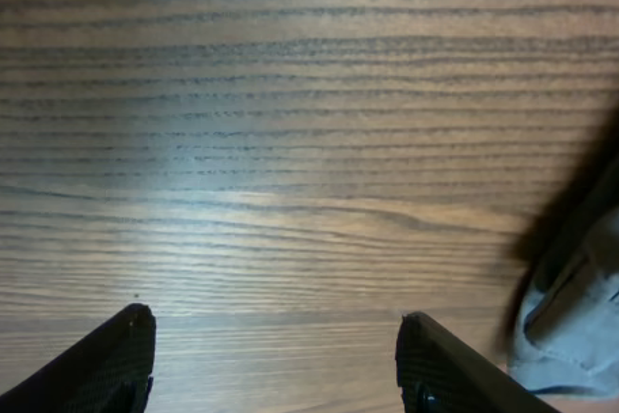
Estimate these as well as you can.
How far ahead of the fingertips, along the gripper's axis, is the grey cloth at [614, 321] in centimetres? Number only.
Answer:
8.4
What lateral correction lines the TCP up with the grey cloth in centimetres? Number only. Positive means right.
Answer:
15.9
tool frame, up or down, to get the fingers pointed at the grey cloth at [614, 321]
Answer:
down
